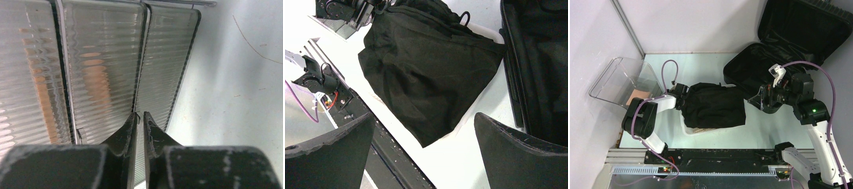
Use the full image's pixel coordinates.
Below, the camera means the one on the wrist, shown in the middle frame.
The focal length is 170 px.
1. Could you work out how far sideways the hand has to go to line up with the garment at (429, 74)? Say it as you would aloud.
Right: eleven millimetres
2. Depth estimate for the garment at (429, 74), please. Say it as you would aloud.
Three hundred fifty-seven millimetres
